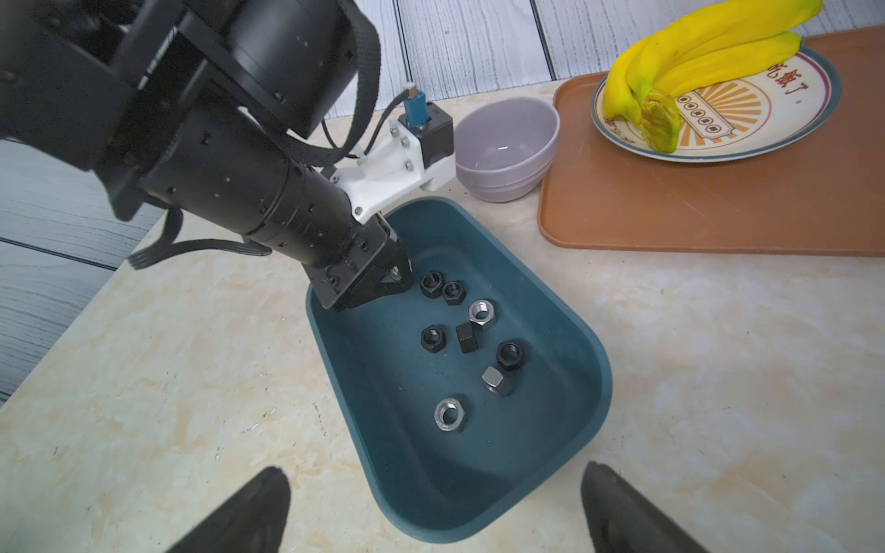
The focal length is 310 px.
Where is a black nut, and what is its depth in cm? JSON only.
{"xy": [431, 335], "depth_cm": 28.9}
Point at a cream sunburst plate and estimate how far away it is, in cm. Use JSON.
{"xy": [748, 116], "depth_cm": 29.4}
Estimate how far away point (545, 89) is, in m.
0.44
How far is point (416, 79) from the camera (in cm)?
52.6
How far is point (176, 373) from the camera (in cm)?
37.1
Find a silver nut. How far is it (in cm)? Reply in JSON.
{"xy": [496, 381], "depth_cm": 24.1}
